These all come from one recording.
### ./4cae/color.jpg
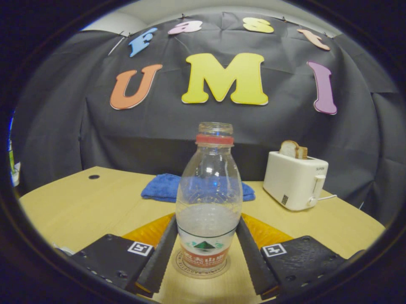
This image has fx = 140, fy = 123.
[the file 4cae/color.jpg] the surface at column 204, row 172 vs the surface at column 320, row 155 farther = The surface at column 320, row 155
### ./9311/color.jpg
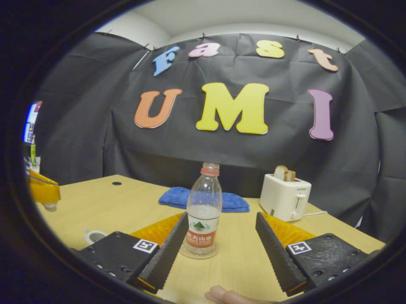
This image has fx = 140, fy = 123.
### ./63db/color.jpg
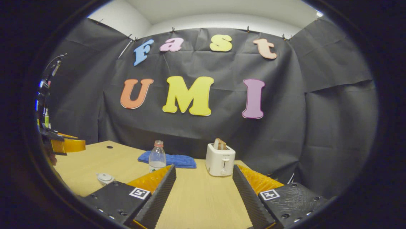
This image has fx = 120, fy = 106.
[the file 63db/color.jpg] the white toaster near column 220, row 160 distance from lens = 519 millimeters
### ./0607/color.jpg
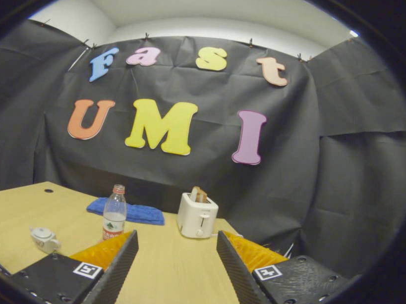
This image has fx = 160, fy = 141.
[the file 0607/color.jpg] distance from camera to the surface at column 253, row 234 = 720 millimeters
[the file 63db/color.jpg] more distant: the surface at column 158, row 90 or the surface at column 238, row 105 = The surface at column 158, row 90
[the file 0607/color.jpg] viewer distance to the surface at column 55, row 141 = 740 millimeters
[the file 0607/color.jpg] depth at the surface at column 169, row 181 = 779 millimeters
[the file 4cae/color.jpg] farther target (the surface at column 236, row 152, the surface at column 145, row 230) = The surface at column 236, row 152
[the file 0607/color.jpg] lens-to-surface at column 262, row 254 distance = 91 millimeters
